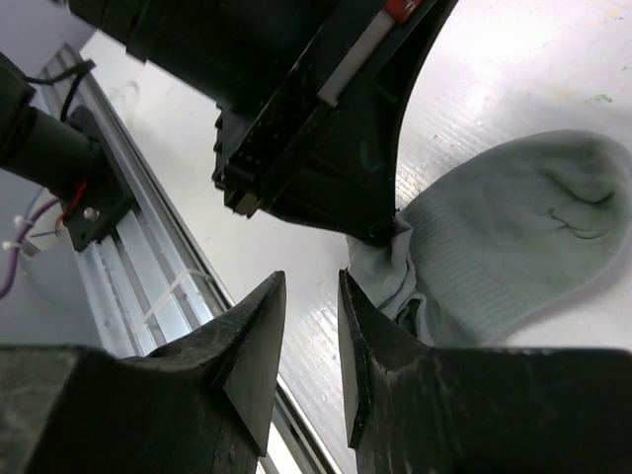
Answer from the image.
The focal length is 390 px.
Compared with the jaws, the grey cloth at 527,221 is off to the right.
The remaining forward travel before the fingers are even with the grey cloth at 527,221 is 37 mm.
